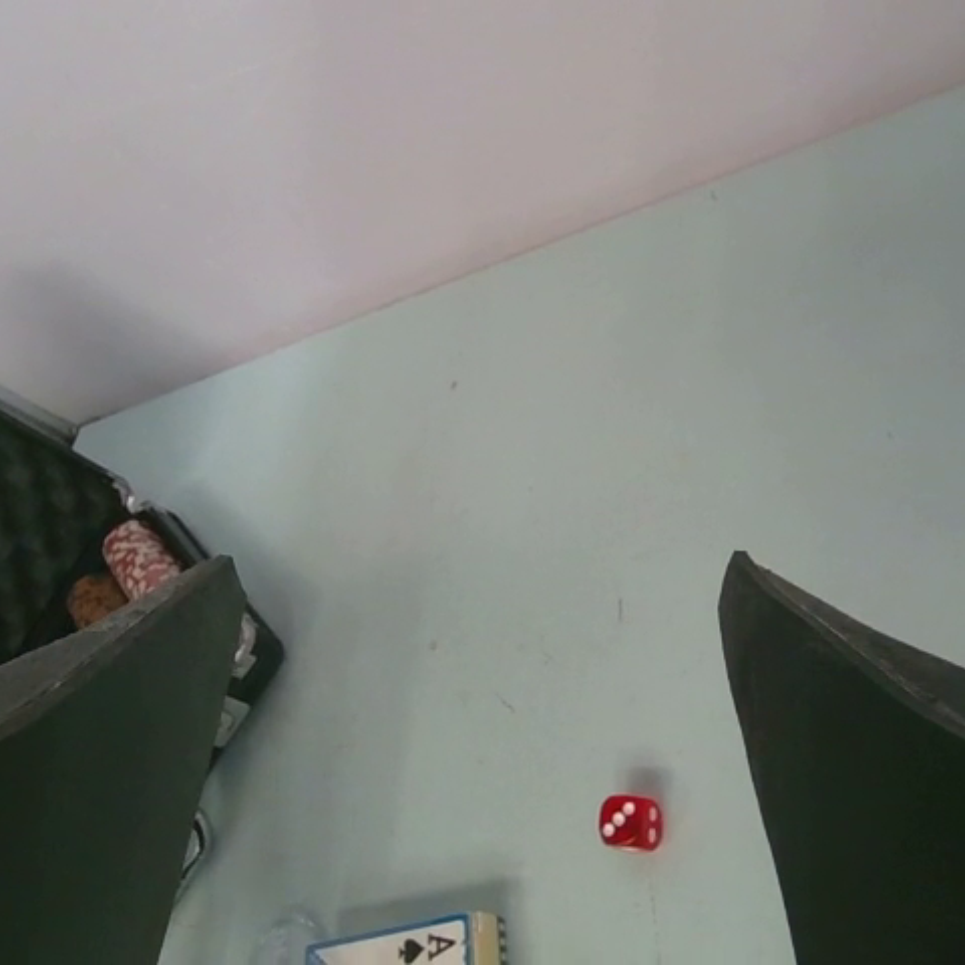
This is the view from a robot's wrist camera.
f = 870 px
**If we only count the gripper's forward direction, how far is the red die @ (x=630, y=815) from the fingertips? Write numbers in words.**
two centimetres

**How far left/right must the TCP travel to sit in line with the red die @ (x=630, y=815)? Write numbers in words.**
five centimetres to the right

